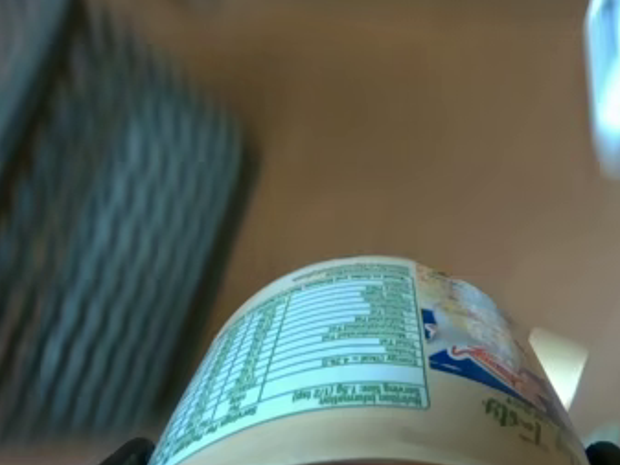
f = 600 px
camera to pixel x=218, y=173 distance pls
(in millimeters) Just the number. 614
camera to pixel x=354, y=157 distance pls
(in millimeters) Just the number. 594
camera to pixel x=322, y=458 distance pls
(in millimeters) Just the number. 62
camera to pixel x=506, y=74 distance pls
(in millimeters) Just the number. 517
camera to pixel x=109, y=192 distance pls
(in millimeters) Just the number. 517
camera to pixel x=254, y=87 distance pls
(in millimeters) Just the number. 712
